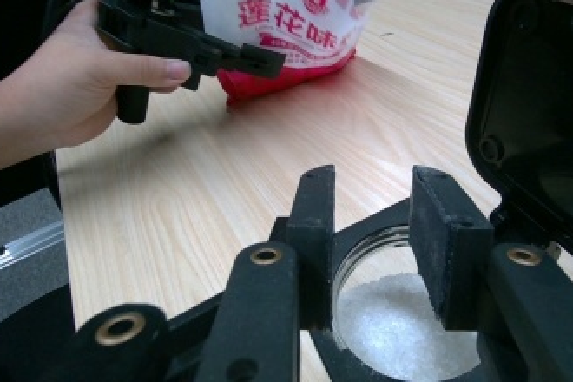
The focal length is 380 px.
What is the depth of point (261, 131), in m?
0.35
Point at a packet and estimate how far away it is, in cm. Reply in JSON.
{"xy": [289, 9], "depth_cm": 29.5}
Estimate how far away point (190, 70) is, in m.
0.28
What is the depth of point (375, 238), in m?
0.15
